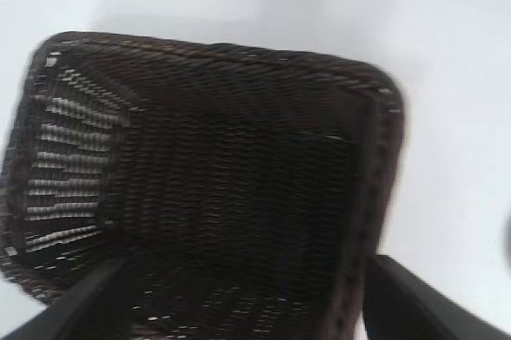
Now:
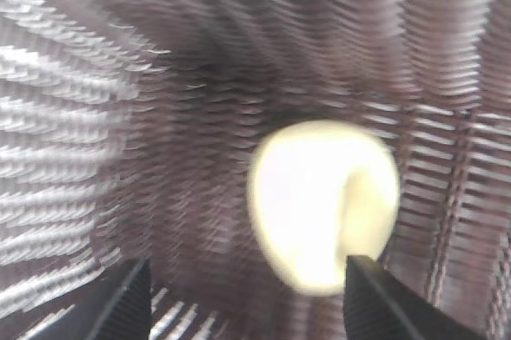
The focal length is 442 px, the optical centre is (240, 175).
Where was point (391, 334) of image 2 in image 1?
on the gripper
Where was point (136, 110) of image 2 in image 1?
[129, 133]
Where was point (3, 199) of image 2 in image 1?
[48, 181]
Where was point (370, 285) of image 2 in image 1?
on the gripper
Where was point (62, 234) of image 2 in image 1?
[79, 206]
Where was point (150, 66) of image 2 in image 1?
[138, 107]
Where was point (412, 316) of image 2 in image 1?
on the gripper
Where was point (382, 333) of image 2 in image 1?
on the gripper
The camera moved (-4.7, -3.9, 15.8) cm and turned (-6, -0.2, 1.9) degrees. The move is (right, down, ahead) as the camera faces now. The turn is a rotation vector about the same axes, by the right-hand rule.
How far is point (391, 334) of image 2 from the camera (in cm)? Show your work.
In image 1: it moves with the camera, so can't triangulate
Estimated depth ≈ 8.9 cm
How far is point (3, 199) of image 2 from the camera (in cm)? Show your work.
In image 1: (48, 181)
Lens distortion: small
Without the rotation = (48, 181) rotated by (6, 0.2, -1.9) degrees = (49, 141)
Shift in y = 141 − 199 = -58 px
Pixels from centre = 141 − 175 = -34 px
Depth = (focal length × move down − pixels from centre × move ahead) ÷ shift = (442 × (-3.9) − (-34) × 15.8) ÷ (-58) = (-1723.8 − (-537.2)) ÷ (-58) = -1186.6 ÷ (-58) = 20.5 cm
